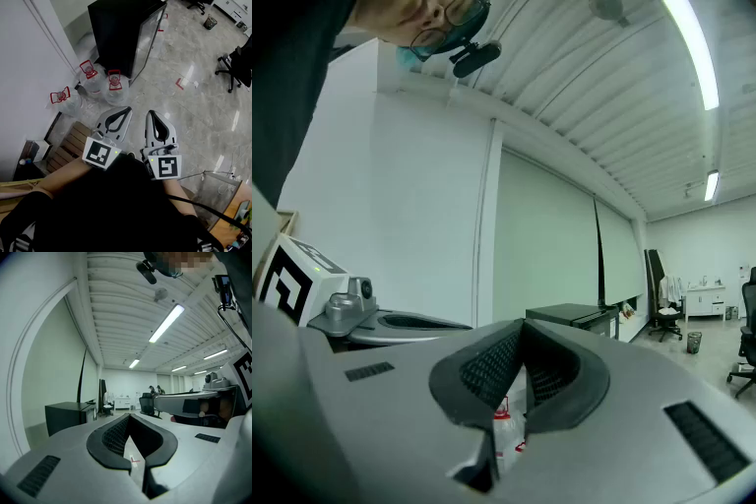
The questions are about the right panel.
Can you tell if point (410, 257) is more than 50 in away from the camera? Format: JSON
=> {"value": false}
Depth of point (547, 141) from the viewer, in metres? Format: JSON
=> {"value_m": 1.431}
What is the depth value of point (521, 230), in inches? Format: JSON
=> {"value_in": 55.6}
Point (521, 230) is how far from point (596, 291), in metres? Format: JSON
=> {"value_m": 1.475}
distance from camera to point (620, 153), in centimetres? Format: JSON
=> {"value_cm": 161.1}
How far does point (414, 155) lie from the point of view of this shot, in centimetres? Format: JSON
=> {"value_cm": 89.7}
